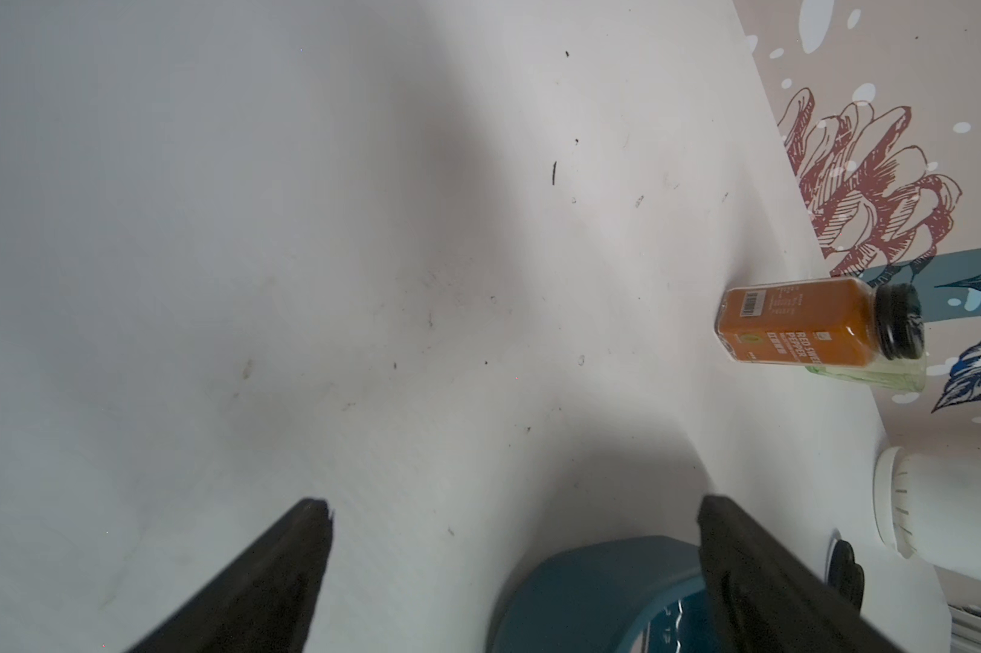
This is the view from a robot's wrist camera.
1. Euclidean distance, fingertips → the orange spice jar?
About 250mm
